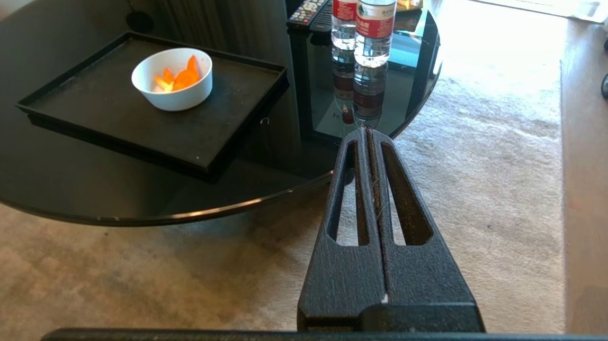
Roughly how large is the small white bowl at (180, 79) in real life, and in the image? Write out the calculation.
Real size ≈ 12.5 cm
Endpoints: (131, 79), (212, 79)
Size in the image = 212 − 131 = 81 px
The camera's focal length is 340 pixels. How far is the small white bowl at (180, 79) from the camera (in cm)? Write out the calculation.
Depth = focal length × real size ÷ size in the image = 340 × 12.5 ÷ 81 = 52.5 cm
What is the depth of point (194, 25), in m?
0.741
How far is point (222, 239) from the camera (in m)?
0.876
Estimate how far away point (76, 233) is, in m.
0.885
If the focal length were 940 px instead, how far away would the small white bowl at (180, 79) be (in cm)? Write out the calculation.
Depth = focal length × real size ÷ size in the image = 940 × 12.5 ÷ 81 = 145.1 cm
